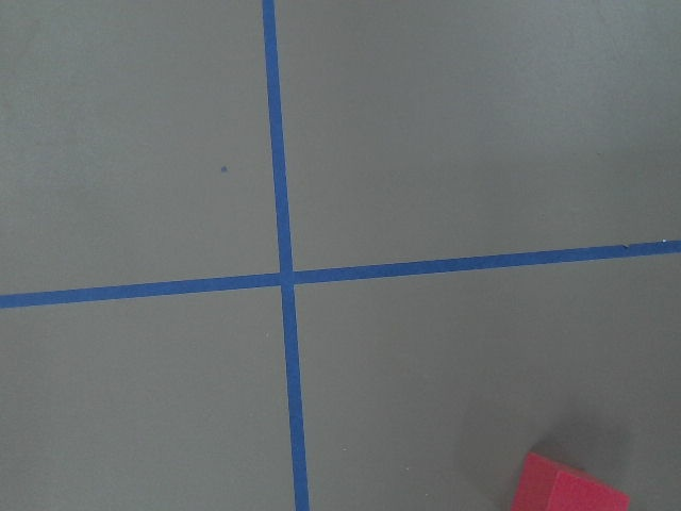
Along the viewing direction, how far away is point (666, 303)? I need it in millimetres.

384 mm.

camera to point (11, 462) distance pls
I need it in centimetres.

36.3 cm.

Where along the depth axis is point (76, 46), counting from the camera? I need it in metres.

0.404 m.

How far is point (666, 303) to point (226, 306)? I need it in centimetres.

34.2 cm.

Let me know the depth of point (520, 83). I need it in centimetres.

40.5 cm.

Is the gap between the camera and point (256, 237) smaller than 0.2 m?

No.

